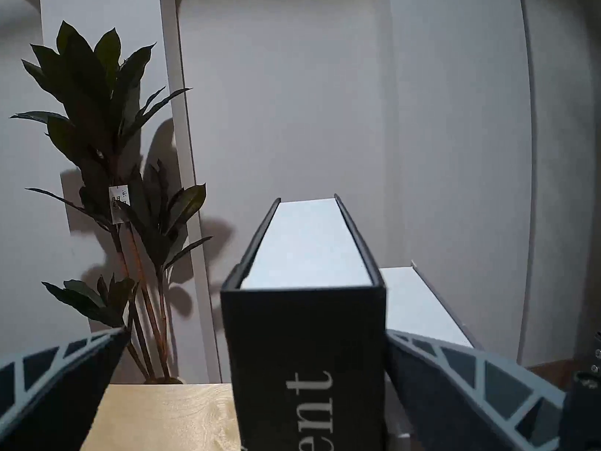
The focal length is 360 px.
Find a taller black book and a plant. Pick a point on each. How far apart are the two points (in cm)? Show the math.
Taller black book: pixel (304, 294), depth ≈ 8.3 cm
Plant: pixel (94, 86), depth ≈ 100.1 cm
Offset in the image plane ≈ 65.1 cm
Depth offset = 100.1 − 8.3 = 91.8 cm
Straight-line distance = √(offset in the image plane² + depth offset²) = √(65.1² + 91.8²) = 112.5 cm
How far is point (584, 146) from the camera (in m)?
1.319
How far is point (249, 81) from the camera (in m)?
1.412
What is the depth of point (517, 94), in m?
1.147
